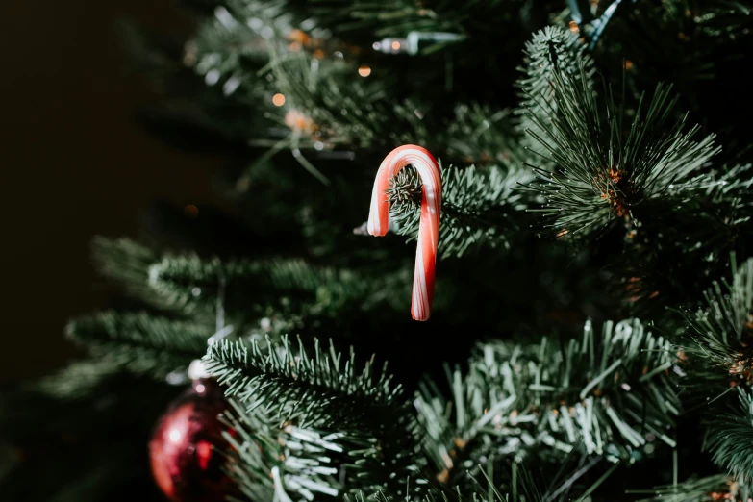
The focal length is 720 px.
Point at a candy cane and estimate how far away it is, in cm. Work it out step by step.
Pixel: (426, 217)
Opposite edges: (403, 146), (424, 319)
Apparent span = sqrt((424 - 403)^2 + (319 - 146)^2) = 174 px
Actual span: about 6.1 cm
Distance = focal length * actual span / apparent span = 720 * 6.1 / 174 = 25.2 cm
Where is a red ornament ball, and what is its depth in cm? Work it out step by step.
Pixel: (191, 446)
Opposite edges: (186, 501), (197, 380)
Apparent span = sqrt((197 - 186)^2 + (501 - 380)^2) = 121 px
Actual span: about 5.5 cm
Distance = focal length * actual span / apparent span = 720 * 5.5 / 121 = 32.7 cm
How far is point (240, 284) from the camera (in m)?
0.345
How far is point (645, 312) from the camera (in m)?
0.286
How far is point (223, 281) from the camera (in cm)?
33.9
